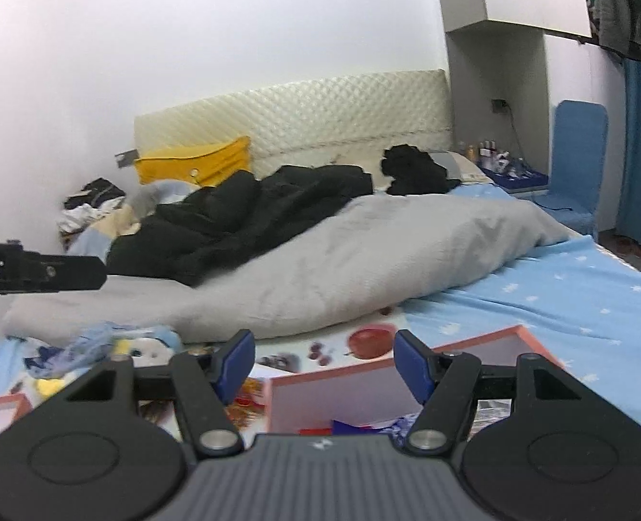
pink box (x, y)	<338, 399>
